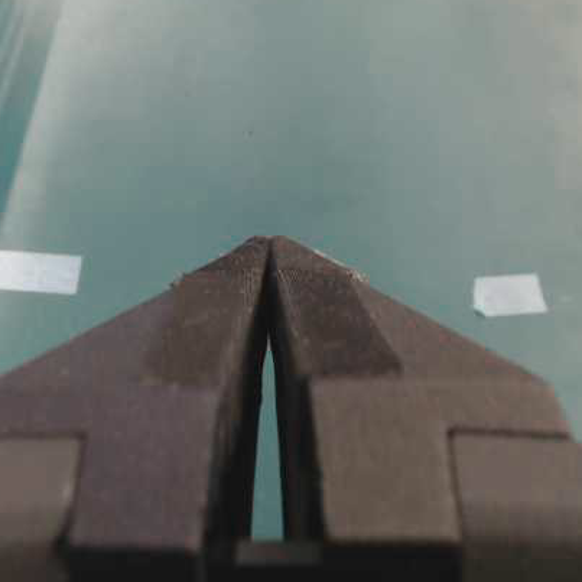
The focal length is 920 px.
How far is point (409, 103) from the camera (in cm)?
40.1
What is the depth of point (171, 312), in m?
0.109
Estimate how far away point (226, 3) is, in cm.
44.2
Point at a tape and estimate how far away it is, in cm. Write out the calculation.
Pixel: (516, 293)
Edge pixels: (473, 298), (541, 293)
Apparent size = sqrt((541 - 473)^2 + (298 - 293)^2) = 68 px
True size: about 2.6 cm
Distance from the camera = focal length * true size / apparent size = 920 * 2.6 / 68 = 35.2 cm
